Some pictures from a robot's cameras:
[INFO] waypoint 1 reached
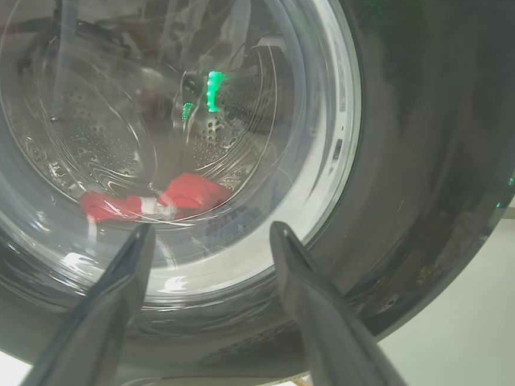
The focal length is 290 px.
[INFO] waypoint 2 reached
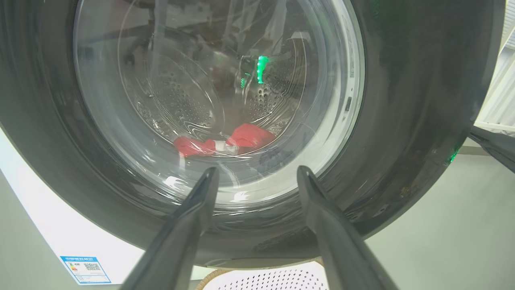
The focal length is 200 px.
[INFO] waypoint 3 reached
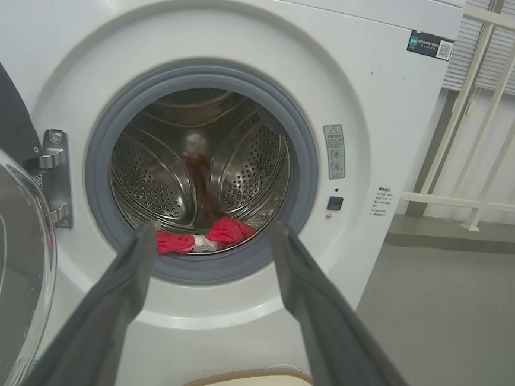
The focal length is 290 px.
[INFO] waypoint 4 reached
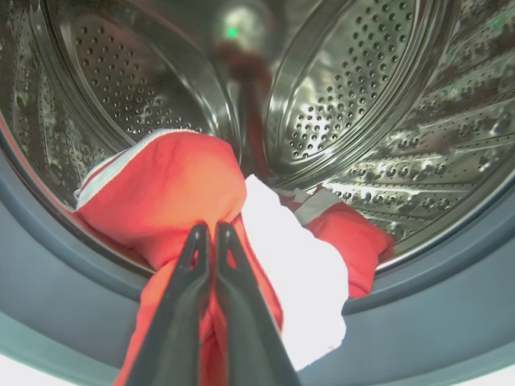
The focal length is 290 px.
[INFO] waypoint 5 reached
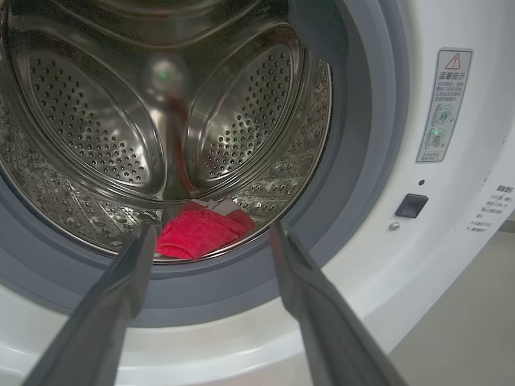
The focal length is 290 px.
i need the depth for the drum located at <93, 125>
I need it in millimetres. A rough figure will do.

510 millimetres

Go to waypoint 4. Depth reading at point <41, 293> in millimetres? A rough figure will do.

145 millimetres

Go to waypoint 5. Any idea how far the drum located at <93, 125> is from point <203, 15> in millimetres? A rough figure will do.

274 millimetres

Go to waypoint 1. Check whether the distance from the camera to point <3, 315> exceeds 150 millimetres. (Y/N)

Y

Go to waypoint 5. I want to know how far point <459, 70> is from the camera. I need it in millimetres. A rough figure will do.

222 millimetres

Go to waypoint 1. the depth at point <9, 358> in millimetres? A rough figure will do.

311 millimetres

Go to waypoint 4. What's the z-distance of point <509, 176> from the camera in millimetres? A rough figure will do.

184 millimetres

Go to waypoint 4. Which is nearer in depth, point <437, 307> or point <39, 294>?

point <39, 294>

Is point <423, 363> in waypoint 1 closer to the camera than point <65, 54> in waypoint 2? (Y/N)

N

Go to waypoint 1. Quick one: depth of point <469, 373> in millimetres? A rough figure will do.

714 millimetres

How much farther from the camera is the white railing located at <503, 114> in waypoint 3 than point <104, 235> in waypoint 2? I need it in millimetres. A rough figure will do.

1358 millimetres

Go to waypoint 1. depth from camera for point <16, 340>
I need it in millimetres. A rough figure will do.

249 millimetres

